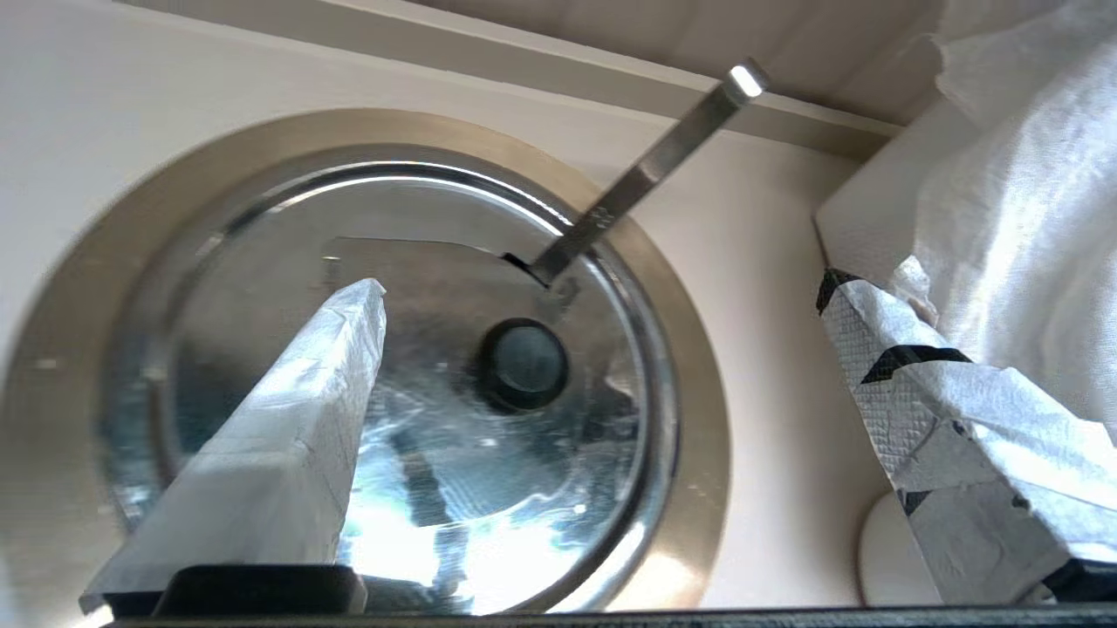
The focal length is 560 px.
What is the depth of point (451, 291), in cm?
27.3
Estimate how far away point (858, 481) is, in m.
0.32
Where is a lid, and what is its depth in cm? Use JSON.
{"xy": [419, 488], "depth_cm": 22.7}
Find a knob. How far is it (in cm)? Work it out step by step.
Pixel: (522, 364)
Endpoints: (476, 364), (568, 364)
Apparent span = 568 - 476 = 92 px
Physical span ≈ 4.2 cm
Depth = focal length · physical span / apparent span = 560 · 4.2 / 92 = 25.6 cm
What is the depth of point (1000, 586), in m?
0.07
